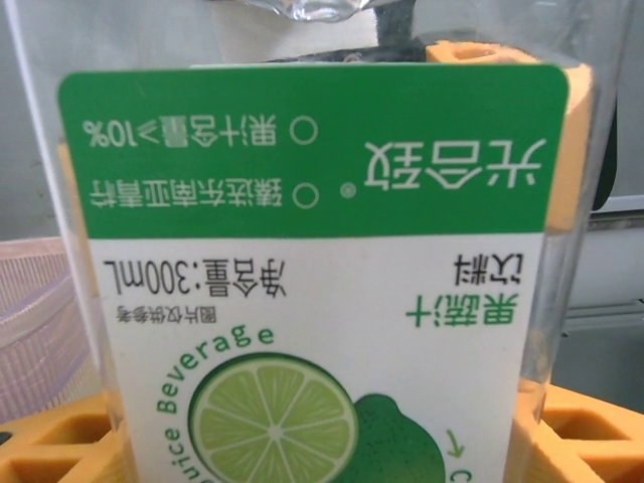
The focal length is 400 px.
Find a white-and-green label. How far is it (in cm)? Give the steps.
Position in the image: (316, 236)
Endpoints: (96, 273), (535, 273)
Size in pixels = 535 − 96 = 439 px
Actual size ≈ 5.3 cm
Distance = focal length × actual size ÷ size in pixels = 400 × 5.3 ÷ 439 = 4.8 cm
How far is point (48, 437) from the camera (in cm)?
6.6
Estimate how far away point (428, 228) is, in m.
0.044
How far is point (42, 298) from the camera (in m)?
0.323
